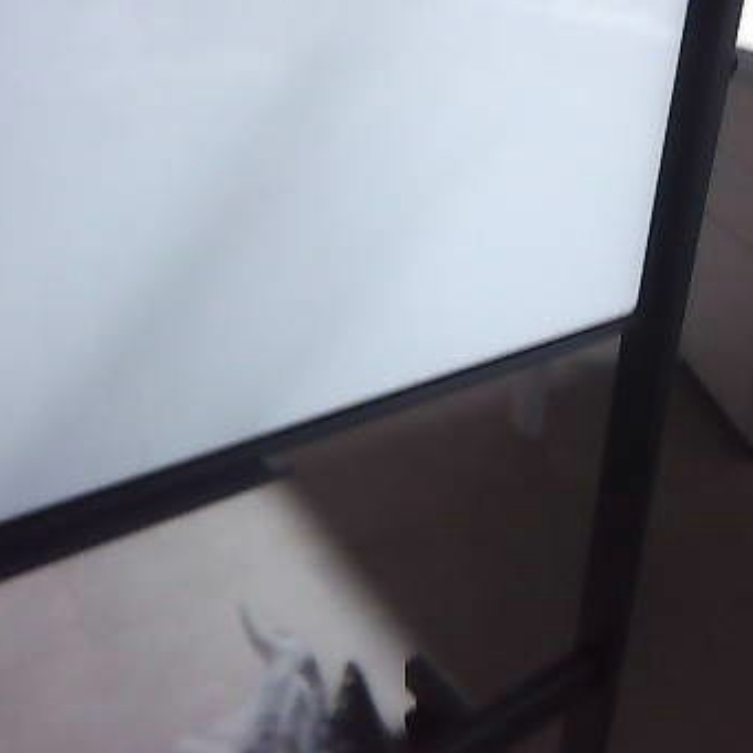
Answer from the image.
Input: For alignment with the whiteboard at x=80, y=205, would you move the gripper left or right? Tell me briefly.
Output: Pretty sure it's left.
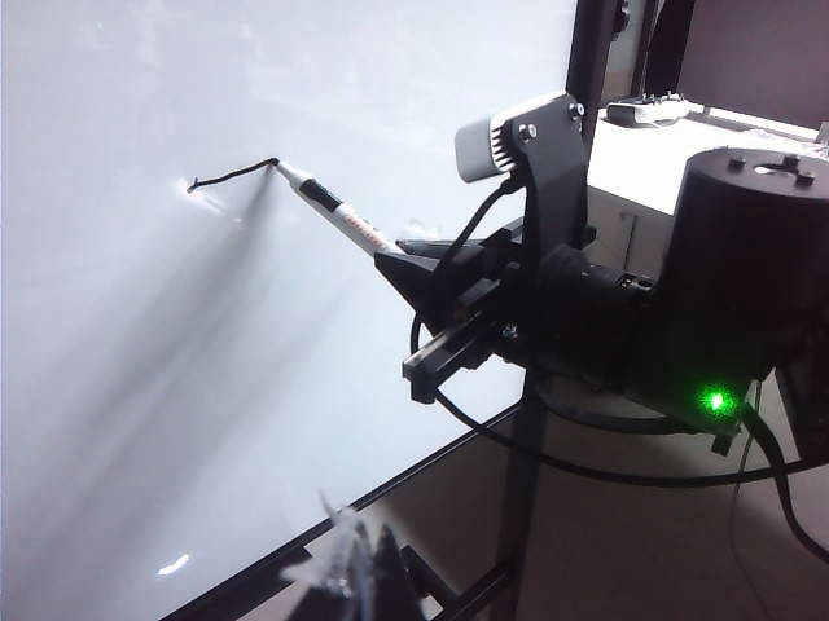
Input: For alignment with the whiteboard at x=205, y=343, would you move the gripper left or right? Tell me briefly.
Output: Pretty sure it's left.
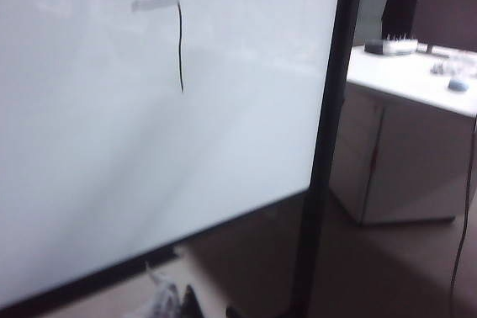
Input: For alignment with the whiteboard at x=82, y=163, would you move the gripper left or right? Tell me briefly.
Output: Pretty sure it's left.
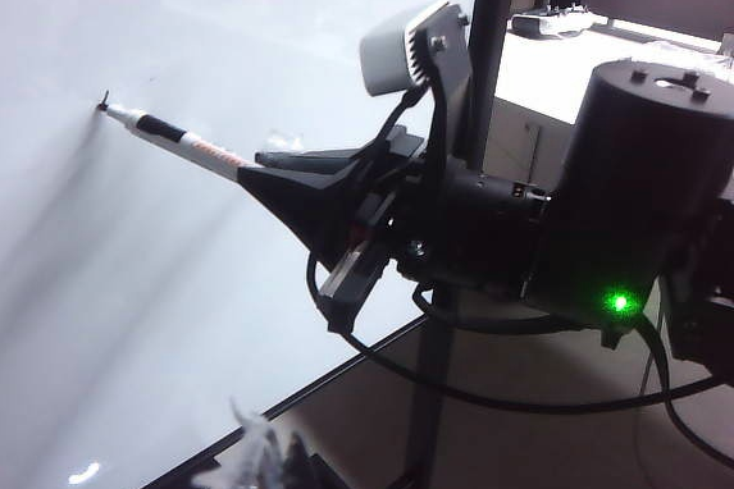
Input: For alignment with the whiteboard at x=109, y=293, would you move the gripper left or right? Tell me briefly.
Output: Pretty sure it's left.
